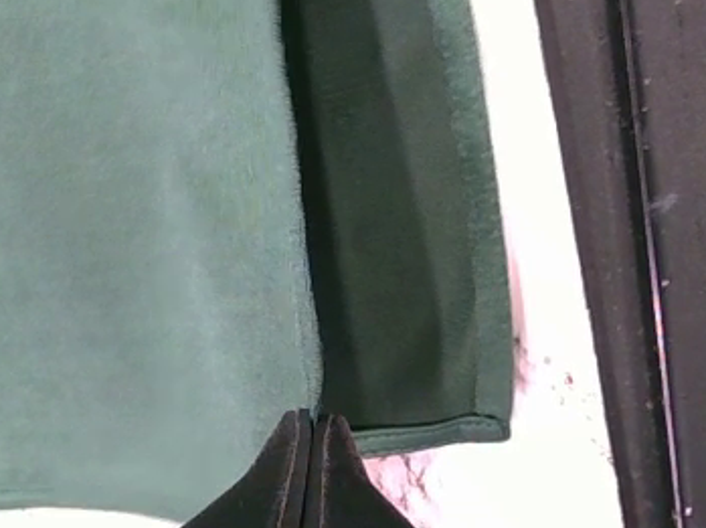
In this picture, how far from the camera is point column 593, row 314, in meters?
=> It's about 0.180 m away.
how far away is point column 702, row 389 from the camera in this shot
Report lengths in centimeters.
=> Its depth is about 17.8 cm.
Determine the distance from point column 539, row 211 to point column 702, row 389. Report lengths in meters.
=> roughly 0.056 m
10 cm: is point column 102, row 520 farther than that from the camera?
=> Yes
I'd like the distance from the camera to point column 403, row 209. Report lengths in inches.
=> Somewhere near 7.2 in.
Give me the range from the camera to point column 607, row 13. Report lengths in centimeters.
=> Estimated at 16.3 cm.
